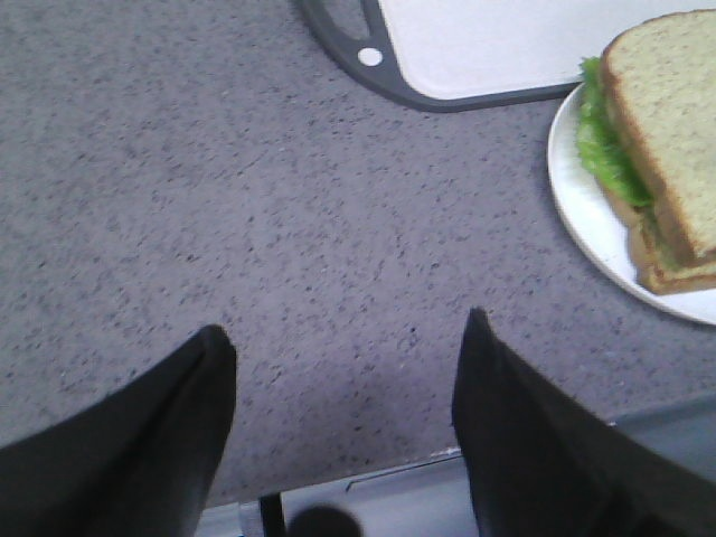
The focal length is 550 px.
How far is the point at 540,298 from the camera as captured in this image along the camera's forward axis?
0.994 ft

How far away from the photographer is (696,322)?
301 mm

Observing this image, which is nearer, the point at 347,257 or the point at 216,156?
the point at 347,257

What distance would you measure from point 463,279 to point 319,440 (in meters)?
0.12

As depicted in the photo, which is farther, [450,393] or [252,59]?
[252,59]

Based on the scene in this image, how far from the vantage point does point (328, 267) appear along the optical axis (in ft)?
1.00

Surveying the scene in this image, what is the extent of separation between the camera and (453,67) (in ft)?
1.20

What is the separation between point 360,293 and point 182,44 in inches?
8.43

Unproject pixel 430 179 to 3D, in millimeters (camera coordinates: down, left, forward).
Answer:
(-39, -43, 334)

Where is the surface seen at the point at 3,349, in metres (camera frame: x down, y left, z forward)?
(0.053, 0.178, 0.277)

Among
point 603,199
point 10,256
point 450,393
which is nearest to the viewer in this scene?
point 450,393

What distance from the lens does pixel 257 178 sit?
0.33 m

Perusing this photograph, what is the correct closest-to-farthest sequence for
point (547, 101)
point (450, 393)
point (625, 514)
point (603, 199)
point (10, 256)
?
point (625, 514) < point (450, 393) < point (10, 256) < point (603, 199) < point (547, 101)

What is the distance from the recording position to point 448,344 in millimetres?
289

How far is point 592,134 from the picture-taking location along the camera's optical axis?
32.5 cm

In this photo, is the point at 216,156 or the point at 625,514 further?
the point at 216,156

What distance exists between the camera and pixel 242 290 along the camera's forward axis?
11.68 inches

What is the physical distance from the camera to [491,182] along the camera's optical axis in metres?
0.34

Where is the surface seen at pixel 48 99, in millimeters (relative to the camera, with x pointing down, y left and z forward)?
(-91, 194, 347)

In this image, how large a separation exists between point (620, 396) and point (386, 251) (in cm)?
14.2

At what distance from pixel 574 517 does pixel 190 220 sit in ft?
0.91

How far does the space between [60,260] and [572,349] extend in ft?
0.91

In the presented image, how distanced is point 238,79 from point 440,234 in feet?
0.55
